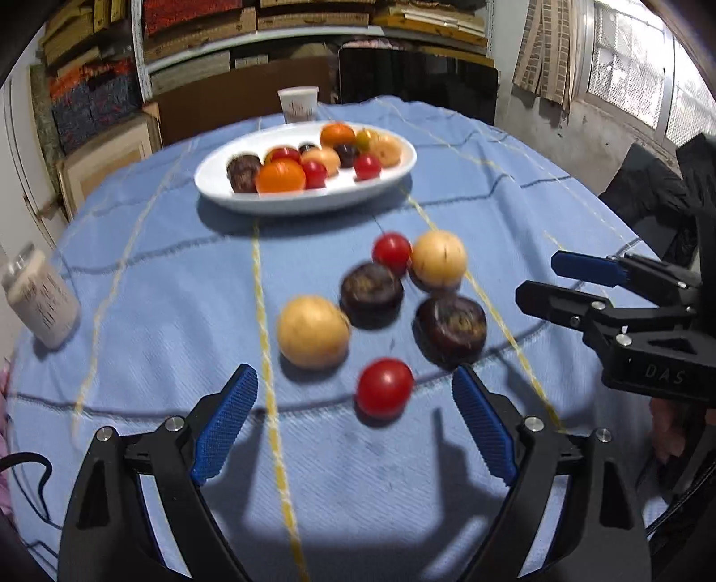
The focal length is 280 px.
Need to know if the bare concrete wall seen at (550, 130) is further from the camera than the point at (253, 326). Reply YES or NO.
YES
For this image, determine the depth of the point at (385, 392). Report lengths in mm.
119 mm
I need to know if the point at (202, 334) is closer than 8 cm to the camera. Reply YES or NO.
NO
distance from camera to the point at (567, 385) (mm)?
133 mm
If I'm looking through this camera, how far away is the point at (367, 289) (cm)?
16.5 cm
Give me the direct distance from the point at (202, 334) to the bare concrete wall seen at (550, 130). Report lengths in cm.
176.2 cm
